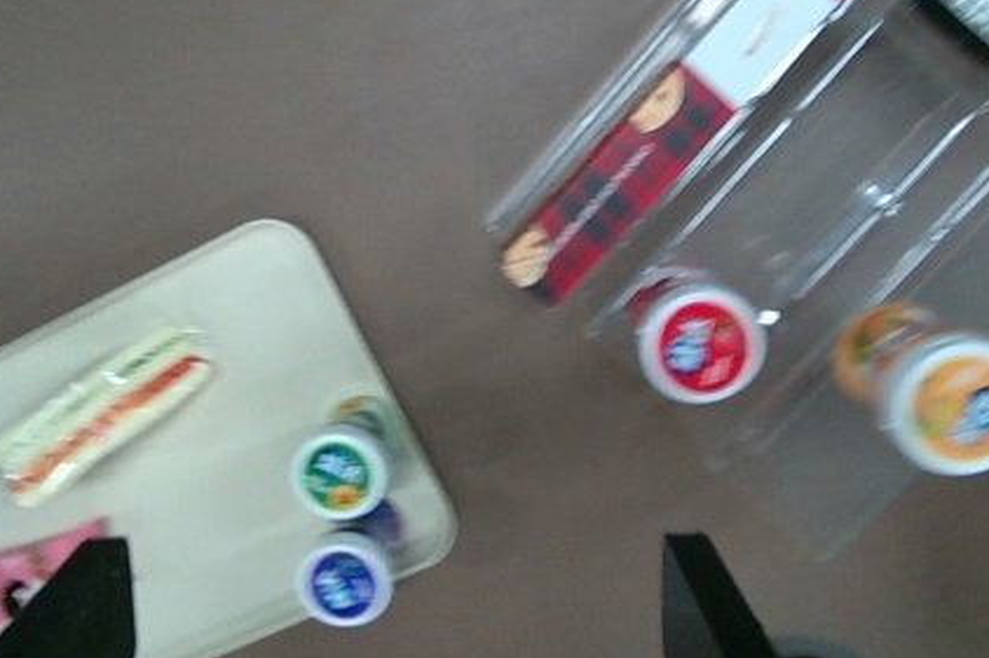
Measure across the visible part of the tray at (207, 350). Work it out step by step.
Physical size ≈ 26.6 cm
Opposite edges: (70, 315), (236, 646)
Size in pixels = √((236 − 70)² + (646 − 315)²) = 370 px
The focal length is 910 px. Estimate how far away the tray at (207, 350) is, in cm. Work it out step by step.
Depth = focal length × physical size ÷ size in pixels = 910 × 26.6 ÷ 370 = 65.4 cm
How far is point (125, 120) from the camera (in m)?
0.612
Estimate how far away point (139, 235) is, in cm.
62.1
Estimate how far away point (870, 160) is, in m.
0.561
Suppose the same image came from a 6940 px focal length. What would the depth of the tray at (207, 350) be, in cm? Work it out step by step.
Depth = focal length × physical size ÷ size in pixels = 6940 × 26.6 ÷ 370 = 498.9 cm
